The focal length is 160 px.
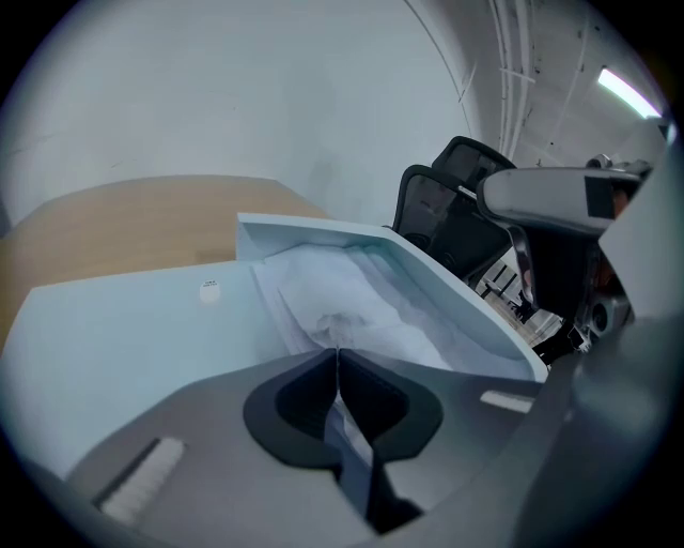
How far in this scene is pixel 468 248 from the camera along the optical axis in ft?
1.844

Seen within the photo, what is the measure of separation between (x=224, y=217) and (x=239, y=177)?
0.405 metres

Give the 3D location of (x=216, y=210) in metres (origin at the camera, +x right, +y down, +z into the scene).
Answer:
(-0.238, -0.118, 0.254)

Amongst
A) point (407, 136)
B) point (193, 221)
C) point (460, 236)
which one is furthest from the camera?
point (407, 136)

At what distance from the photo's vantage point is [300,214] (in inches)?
14.67

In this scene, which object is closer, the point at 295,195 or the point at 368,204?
the point at 295,195

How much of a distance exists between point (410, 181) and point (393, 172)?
2.092 ft

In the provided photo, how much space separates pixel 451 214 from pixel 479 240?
15.3 cm

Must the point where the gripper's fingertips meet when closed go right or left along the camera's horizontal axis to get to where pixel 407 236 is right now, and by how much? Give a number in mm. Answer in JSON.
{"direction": "right", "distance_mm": 299}

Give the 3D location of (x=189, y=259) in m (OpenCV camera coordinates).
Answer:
(-0.176, -0.014, 0.147)

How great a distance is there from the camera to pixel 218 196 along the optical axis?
308mm

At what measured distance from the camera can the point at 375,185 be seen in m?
1.022

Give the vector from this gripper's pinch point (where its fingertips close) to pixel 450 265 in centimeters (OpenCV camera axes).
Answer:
(48.7, -7.9, 53.7)

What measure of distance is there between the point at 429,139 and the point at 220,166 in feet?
5.022

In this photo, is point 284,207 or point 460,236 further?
point 460,236

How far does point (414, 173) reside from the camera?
1.742 ft

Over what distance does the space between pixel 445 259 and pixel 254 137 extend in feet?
3.051

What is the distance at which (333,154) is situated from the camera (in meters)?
0.713

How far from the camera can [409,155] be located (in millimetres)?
1042

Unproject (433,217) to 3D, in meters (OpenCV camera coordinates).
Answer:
(0.378, -0.220, 0.589)

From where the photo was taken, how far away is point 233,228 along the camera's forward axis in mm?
228

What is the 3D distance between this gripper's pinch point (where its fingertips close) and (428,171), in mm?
647

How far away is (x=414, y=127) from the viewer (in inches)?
34.82

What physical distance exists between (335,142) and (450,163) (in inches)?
21.12

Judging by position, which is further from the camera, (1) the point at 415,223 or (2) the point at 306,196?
(2) the point at 306,196

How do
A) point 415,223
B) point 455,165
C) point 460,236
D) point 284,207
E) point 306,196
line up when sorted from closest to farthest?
point 284,207
point 455,165
point 460,236
point 415,223
point 306,196
